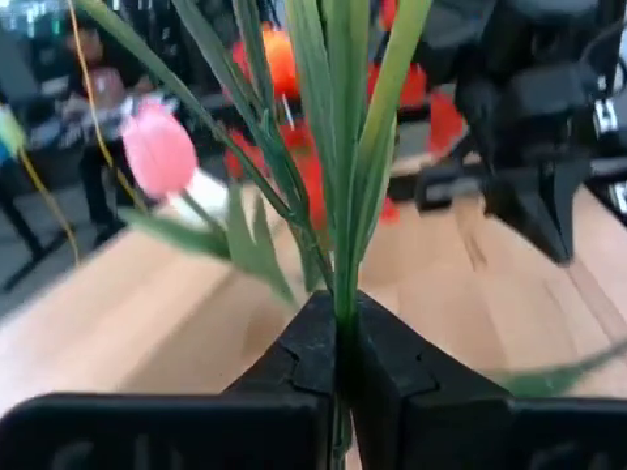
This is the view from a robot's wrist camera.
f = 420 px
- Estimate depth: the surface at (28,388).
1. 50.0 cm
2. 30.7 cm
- 2
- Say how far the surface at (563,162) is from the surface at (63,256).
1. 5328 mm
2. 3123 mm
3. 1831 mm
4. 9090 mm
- 2
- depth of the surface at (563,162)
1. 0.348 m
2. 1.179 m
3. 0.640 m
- 1
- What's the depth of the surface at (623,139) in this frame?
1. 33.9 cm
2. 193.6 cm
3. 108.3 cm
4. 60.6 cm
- 4
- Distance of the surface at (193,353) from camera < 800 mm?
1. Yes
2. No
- 1
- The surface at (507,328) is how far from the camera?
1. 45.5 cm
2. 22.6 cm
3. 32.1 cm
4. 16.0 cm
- 1
